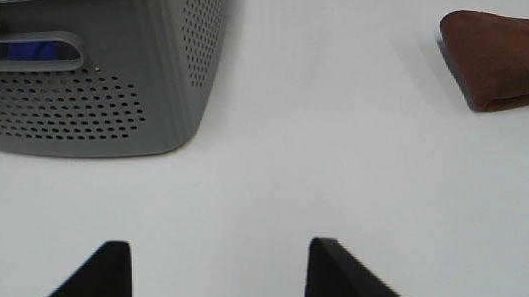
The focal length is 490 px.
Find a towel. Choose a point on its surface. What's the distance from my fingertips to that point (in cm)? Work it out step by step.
Where the fingertips would meet: pixel (216, 273), depth ≈ 12.1 cm
Towel: pixel (495, 58), depth ≈ 44.9 cm
Ahead = object depth - fingertip depth = 44.9 - 12.1 = 32.8 cm
Right of the fingertips ≈ 25.1 cm
Down from the fingertips ≈ -11.0 cm
Distance = √(ahead² + right² + down²) = √(32.8² + 25.1² + (-11.0)²) = 42.7 cm
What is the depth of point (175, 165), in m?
0.464
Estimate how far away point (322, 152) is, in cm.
45.5
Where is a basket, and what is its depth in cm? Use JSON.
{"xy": [78, 78], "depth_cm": 38.9}
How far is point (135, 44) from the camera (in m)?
0.365
